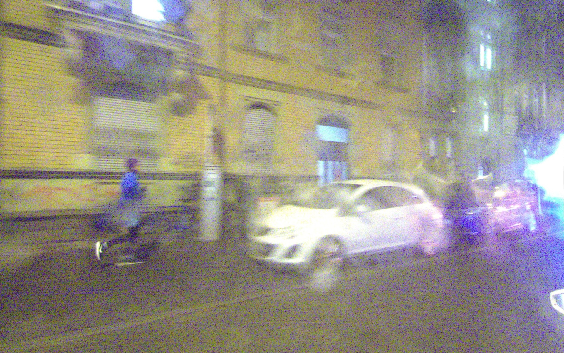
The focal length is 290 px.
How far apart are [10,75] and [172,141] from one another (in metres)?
3.11

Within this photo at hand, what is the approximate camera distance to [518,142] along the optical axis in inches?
668

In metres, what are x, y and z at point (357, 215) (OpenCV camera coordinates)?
(1.22, 0.59, 4.79)

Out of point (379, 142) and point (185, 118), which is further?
point (379, 142)

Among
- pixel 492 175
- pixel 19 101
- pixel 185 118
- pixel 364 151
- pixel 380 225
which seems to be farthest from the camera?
pixel 492 175

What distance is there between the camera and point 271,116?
8.77 m

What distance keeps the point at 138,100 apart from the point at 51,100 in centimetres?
162

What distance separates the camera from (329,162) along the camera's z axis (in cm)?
995

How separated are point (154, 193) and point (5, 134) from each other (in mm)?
2815

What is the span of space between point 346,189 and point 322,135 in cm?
673

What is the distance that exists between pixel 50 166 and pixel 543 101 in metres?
25.7

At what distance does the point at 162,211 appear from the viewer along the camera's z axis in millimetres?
6752

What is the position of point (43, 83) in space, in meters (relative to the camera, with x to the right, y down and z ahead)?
(-4.79, -1.81, 5.75)

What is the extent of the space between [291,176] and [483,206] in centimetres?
502

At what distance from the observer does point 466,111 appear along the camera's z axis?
13719mm

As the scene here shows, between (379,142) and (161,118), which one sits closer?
(161,118)

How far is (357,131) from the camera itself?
1033 cm

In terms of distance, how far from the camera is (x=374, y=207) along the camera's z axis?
4998 mm

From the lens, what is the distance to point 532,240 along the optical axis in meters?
7.13

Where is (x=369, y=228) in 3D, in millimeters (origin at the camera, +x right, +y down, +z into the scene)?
(1426, 799, 4855)

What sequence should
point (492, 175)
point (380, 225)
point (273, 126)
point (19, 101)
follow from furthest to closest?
point (492, 175), point (273, 126), point (19, 101), point (380, 225)

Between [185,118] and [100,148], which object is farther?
[185,118]

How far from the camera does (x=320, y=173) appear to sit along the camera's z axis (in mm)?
9632
